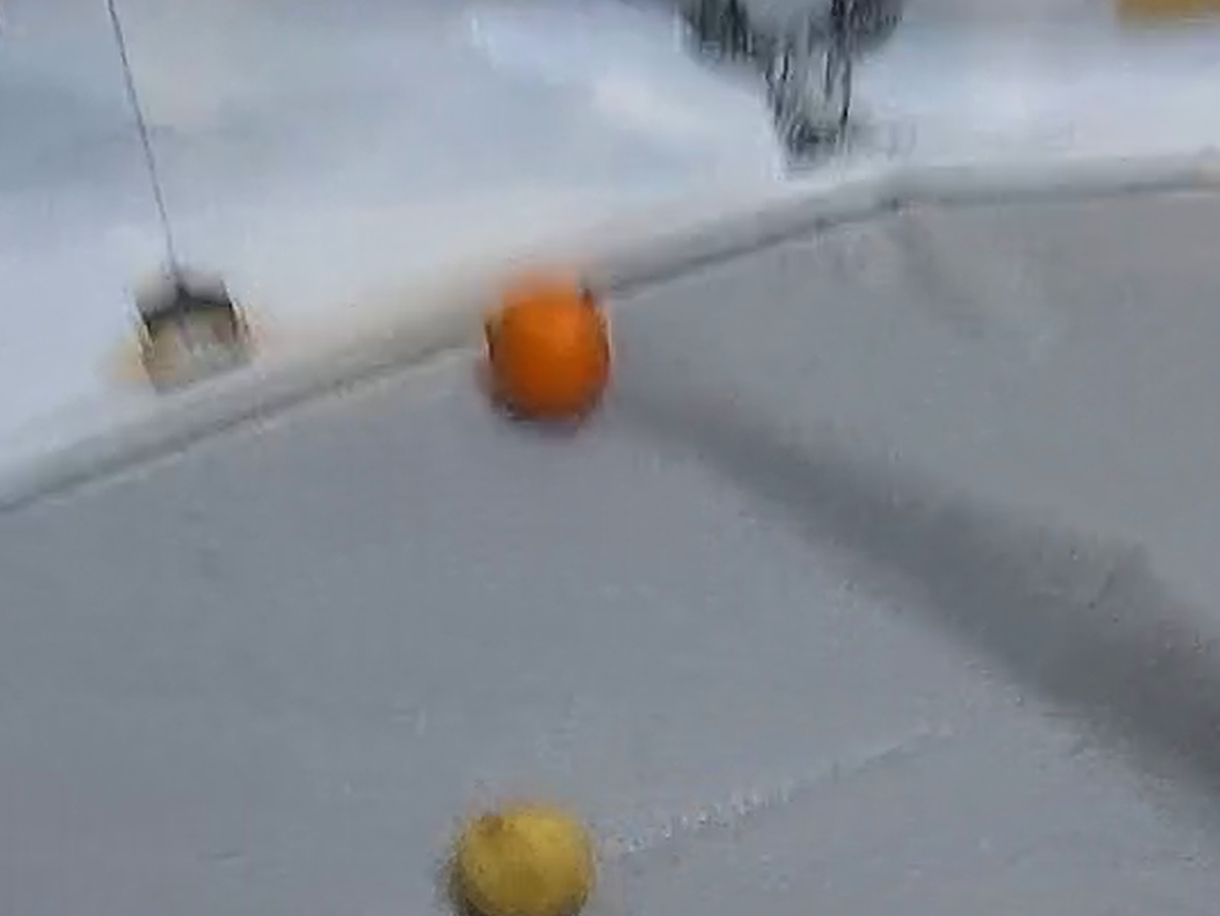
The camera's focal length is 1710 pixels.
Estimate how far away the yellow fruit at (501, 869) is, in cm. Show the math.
Physical size ≈ 2.9 cm
Opposite edges: (446, 869), (596, 869)
Size in pixels = 596 − 446 = 150 px
Distance = focal length × physical size / size in pixels = 1710 × 2.9 / 150 = 33.1 cm
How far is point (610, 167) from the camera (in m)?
0.552
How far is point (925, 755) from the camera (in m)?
0.344
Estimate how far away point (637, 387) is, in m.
0.463
